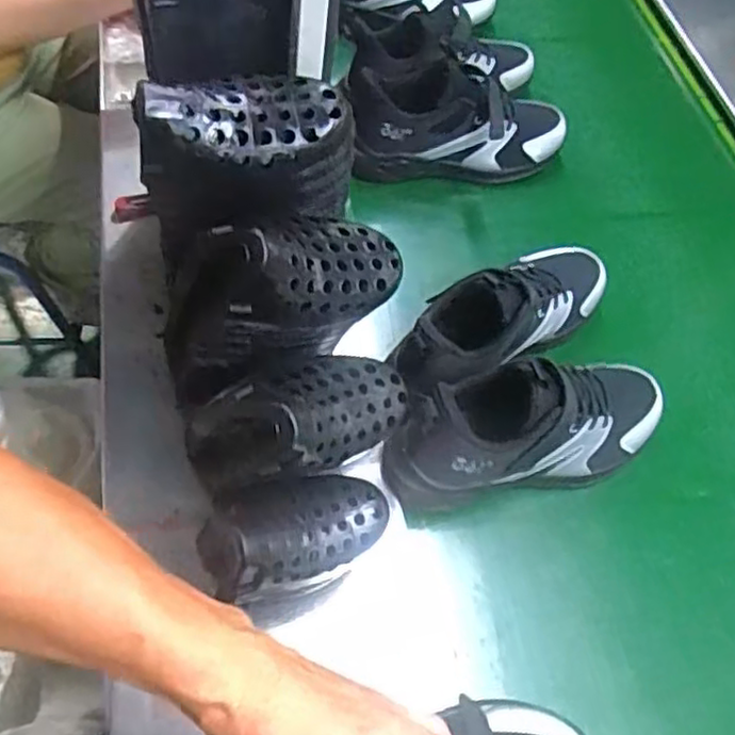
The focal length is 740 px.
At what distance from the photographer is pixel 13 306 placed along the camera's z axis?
1.48 meters

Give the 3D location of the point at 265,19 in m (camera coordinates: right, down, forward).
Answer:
(-0.077, -0.263, 0.539)

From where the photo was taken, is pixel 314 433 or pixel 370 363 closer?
pixel 314 433

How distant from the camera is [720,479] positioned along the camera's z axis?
69.7cm

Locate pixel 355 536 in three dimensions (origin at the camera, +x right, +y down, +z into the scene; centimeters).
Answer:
(-0.8, 11.7, 52.9)

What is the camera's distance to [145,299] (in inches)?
27.39

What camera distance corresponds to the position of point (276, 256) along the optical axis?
448 mm

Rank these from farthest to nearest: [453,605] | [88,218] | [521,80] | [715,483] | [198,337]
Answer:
[88,218], [521,80], [715,483], [453,605], [198,337]

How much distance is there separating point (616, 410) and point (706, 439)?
119 mm

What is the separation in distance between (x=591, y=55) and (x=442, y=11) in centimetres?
24.5

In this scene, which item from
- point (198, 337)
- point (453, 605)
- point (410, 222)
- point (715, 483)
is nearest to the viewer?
point (198, 337)

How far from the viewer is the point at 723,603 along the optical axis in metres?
0.64

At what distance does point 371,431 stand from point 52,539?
235mm

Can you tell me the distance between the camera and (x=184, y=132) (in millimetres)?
463

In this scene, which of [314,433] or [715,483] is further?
[715,483]

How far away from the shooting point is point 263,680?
359 mm

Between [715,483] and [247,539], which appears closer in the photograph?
[247,539]

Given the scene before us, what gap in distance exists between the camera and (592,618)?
63.0 cm

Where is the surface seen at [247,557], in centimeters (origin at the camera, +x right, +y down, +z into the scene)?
(-7.6, 12.0, 48.6)

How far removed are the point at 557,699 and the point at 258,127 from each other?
0.49m

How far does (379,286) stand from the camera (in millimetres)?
513

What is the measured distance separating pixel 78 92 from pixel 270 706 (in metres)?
0.94

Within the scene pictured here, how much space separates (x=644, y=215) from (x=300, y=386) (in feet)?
1.85
